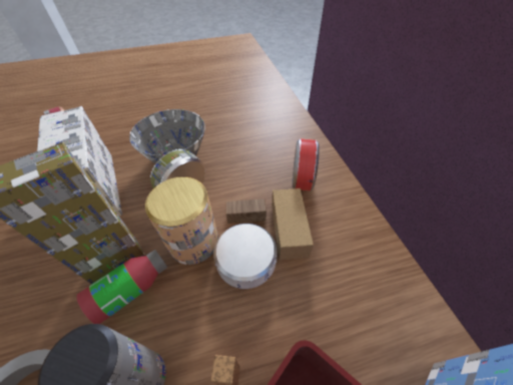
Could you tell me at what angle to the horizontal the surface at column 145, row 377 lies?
~90°
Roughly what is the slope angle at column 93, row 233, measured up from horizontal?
~90°
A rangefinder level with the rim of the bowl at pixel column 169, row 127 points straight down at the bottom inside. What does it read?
~0.06 metres
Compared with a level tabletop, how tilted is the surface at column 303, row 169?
~57°
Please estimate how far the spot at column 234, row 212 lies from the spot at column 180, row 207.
~0.11 metres
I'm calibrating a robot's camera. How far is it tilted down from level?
~50°
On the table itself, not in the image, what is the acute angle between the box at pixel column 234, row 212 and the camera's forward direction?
~86°
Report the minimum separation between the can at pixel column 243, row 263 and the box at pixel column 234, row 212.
~0.02 metres
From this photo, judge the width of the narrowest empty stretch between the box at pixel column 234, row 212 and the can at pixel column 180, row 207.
~0.02 metres
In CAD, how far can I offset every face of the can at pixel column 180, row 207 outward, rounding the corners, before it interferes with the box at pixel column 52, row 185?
~0.03 metres
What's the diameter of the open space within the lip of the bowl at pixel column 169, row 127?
~0.13 metres
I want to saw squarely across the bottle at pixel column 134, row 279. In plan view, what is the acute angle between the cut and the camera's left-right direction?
~49°
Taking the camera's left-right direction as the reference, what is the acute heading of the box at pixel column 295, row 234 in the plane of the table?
~86°
